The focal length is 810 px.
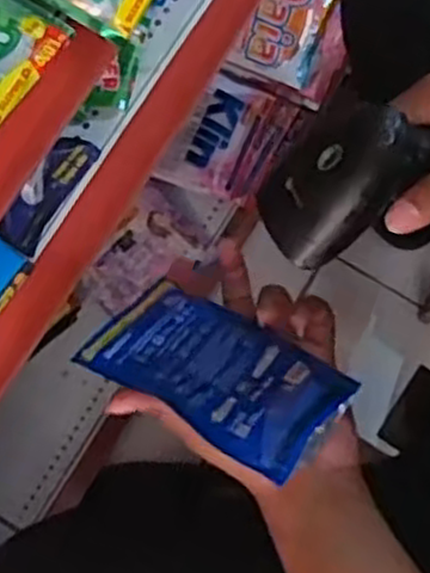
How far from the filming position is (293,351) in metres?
0.535

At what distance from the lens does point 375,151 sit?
40.1 centimetres

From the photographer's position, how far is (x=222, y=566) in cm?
67.8

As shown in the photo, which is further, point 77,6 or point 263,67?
point 263,67

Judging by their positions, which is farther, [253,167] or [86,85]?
[253,167]

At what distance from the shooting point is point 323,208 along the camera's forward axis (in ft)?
1.371

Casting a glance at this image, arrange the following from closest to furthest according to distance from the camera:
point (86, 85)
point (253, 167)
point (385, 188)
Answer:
point (385, 188) < point (86, 85) < point (253, 167)

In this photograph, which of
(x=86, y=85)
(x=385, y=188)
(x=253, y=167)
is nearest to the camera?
(x=385, y=188)

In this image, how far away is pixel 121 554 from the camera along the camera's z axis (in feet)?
2.145

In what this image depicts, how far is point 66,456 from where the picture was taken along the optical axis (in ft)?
3.205

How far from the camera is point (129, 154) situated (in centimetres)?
65.7

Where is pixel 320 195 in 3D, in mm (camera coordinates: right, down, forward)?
(55, -48, 419)

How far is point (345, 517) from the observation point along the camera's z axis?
1.588 ft

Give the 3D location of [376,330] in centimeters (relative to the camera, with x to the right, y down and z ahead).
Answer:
(20.2, 5.2, 102.9)

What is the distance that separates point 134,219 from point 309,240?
0.566 metres

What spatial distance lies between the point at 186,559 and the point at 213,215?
0.425 meters

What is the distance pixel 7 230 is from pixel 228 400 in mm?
213

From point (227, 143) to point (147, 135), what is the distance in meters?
0.292

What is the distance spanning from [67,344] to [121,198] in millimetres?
356

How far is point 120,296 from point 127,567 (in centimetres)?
38.9

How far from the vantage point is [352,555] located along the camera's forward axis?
1.547 feet

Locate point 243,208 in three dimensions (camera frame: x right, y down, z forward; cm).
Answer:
(3.4, -9.5, 97.1)
